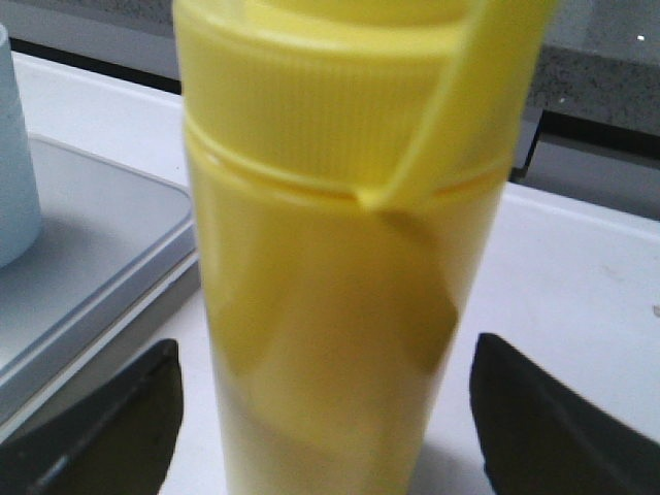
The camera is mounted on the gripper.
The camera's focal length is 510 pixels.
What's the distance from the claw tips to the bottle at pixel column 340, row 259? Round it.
4 cm

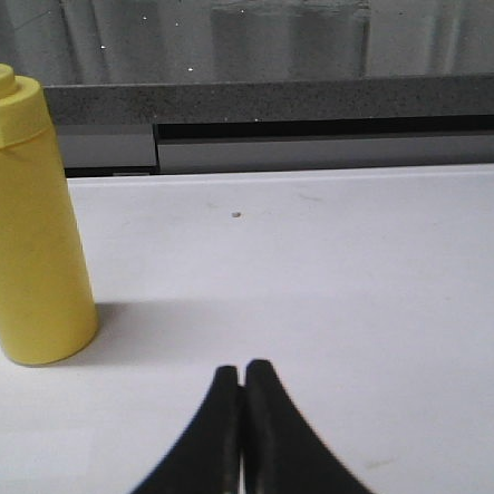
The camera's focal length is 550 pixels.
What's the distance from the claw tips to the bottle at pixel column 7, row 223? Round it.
22 cm

